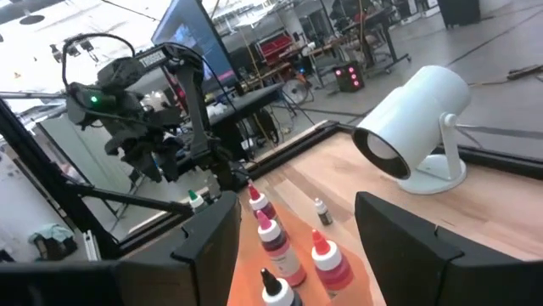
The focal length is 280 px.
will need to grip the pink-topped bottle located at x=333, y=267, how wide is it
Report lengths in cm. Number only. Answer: 2.8
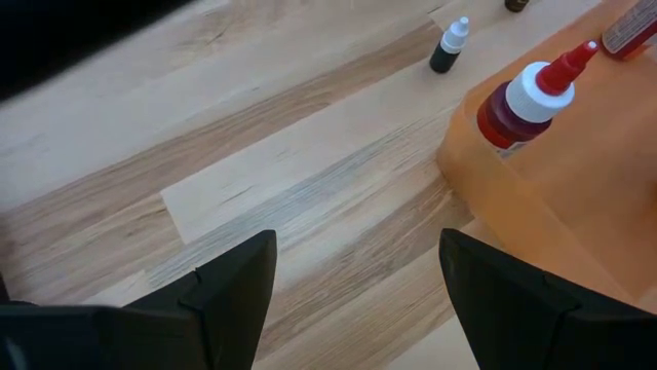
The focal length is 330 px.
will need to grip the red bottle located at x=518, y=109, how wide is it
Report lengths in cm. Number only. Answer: 2.9
